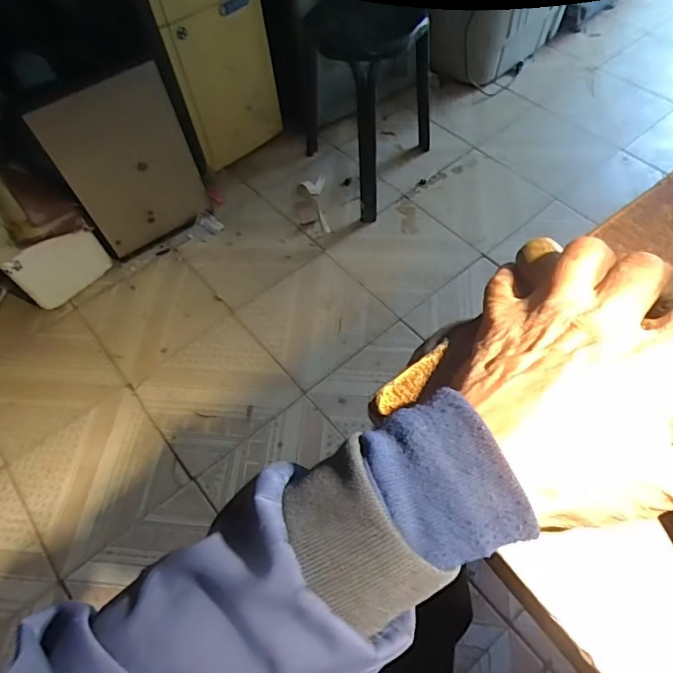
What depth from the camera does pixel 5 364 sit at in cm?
93.8

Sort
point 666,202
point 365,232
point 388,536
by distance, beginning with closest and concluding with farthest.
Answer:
point 388,536 < point 666,202 < point 365,232

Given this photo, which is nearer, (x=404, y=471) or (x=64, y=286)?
(x=404, y=471)

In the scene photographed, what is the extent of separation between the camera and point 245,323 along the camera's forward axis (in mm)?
1137

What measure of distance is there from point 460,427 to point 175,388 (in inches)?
36.73

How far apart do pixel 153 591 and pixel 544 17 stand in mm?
1896

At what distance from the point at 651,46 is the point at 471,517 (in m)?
1.983

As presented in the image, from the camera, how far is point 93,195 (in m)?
1.020

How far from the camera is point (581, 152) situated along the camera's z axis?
54.17 inches

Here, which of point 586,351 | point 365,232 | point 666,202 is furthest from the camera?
point 365,232

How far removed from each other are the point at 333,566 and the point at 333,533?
0.012m

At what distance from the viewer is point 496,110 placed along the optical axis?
1.481 meters

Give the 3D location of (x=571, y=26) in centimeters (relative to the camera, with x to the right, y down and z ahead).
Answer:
(78.8, -103.7, 167.1)

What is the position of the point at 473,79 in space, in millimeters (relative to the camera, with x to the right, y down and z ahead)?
(411, -768, 1494)

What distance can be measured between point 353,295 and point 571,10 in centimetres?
128.9

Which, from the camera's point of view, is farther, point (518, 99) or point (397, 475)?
point (518, 99)

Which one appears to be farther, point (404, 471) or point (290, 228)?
point (290, 228)

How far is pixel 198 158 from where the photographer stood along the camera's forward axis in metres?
1.260

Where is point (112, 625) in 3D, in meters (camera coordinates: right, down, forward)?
(-0.096, 0.123, 0.213)

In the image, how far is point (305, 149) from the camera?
139.4 cm

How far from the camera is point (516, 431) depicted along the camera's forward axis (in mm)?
192

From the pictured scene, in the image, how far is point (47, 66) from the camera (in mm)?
882

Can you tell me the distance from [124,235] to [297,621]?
1093 millimetres
